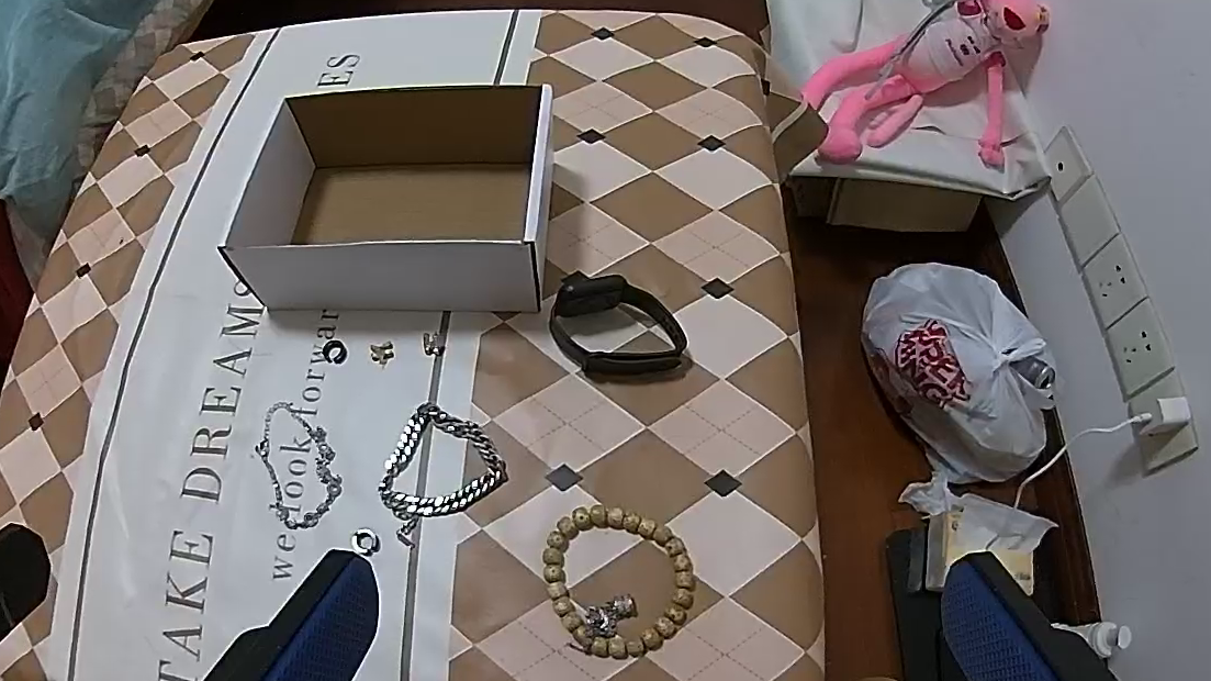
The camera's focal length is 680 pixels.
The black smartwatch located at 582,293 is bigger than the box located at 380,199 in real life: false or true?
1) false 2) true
1)
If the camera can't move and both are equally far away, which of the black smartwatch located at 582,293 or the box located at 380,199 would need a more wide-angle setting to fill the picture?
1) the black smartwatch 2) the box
2)
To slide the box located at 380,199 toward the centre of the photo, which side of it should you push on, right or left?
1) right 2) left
2)
